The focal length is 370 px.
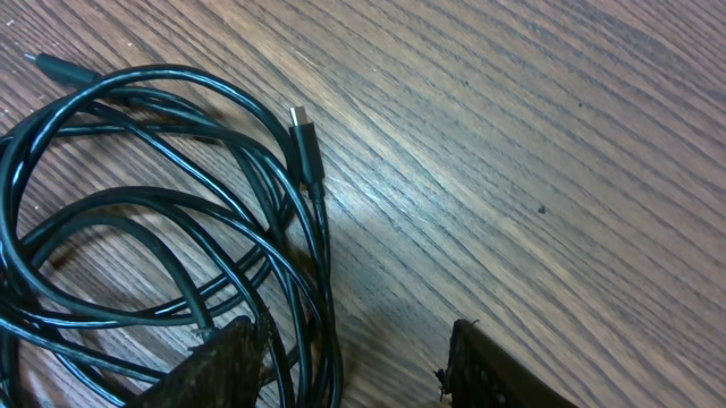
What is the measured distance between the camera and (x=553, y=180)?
16.3cm

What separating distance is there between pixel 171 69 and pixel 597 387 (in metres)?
0.21

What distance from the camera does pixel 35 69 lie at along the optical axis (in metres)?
0.15

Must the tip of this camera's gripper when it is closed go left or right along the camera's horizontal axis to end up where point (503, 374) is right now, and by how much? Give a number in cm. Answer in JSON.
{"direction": "right", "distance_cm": 2.6}

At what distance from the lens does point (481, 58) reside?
0.550 ft

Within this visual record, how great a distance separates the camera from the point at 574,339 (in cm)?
15.5

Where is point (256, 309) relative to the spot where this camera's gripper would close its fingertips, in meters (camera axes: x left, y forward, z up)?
(0.039, 0.044, -0.006)

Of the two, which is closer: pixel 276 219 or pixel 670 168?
pixel 276 219

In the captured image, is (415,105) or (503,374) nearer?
(503,374)

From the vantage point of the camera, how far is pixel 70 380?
13.9 cm

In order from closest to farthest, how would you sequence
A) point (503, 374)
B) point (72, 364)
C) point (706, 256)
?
point (503, 374), point (72, 364), point (706, 256)

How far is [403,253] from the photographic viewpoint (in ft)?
0.51

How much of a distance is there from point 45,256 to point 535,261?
19.5 centimetres

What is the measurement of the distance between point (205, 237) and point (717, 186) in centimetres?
22.7

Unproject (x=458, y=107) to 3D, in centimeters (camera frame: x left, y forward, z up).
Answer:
(-4.4, 16.4, 4.3)

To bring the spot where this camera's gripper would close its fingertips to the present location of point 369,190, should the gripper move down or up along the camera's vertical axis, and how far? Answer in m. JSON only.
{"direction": "up", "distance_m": 0.040}

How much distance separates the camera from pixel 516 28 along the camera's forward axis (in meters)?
0.17

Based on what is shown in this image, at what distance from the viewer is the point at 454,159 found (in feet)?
0.53

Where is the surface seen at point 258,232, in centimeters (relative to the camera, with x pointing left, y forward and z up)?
(4.0, 14.3, -1.2)

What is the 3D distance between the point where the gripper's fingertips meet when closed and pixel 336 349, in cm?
5.3

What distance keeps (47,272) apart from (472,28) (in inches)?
8.14

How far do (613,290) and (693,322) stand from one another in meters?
0.04

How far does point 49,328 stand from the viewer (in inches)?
5.25

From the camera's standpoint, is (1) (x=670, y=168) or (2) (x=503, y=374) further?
(1) (x=670, y=168)

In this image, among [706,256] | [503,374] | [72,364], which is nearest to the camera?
[503,374]

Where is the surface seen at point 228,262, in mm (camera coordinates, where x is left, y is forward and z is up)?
(50, 139, -23)

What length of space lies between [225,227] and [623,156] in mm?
179
